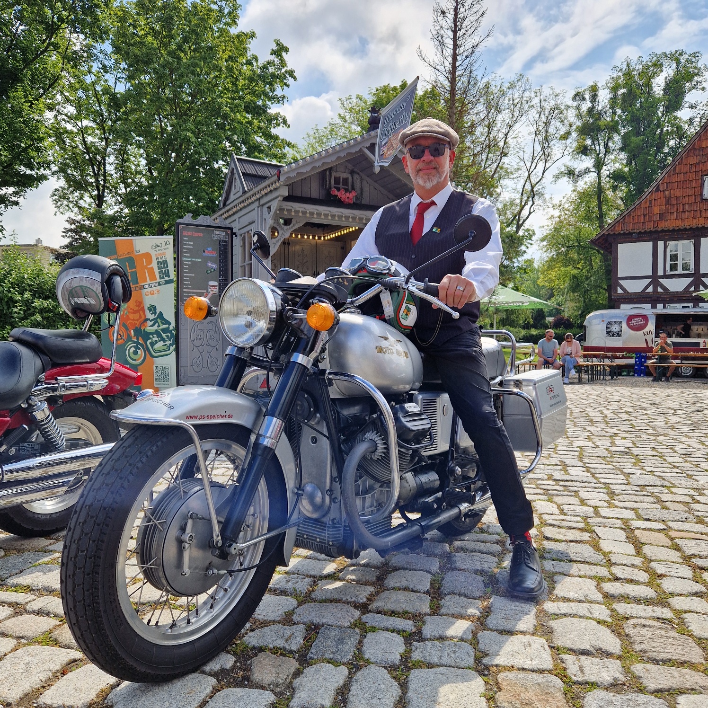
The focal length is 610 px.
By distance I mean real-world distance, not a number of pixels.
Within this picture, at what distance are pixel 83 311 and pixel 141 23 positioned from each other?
23.6 meters

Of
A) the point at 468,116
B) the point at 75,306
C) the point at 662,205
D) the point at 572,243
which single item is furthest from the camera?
the point at 572,243

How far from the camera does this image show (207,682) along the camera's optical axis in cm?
197

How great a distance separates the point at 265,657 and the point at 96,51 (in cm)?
2674

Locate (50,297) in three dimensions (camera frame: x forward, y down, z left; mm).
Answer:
(11367, -1043, 5648)

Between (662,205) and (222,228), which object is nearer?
(222,228)

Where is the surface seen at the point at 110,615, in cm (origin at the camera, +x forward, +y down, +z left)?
(173, 74, 69)

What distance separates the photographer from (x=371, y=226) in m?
3.31

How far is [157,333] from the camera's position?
872 centimetres

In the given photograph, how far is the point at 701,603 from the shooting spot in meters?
2.65

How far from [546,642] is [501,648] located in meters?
0.18

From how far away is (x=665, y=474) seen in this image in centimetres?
525

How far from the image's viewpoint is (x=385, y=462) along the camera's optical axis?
2379 mm

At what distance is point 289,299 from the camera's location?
2.29 meters

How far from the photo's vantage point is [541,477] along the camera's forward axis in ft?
16.8

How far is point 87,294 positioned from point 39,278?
8.96 metres

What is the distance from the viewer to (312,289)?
221cm

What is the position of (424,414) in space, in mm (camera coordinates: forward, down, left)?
(2676, 264, -308)

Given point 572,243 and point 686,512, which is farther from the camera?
point 572,243

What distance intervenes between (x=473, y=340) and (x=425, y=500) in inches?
30.1

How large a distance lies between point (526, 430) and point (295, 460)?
5.37 feet

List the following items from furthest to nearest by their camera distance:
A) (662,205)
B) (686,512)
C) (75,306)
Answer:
1. (662,205)
2. (686,512)
3. (75,306)

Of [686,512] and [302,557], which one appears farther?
[686,512]
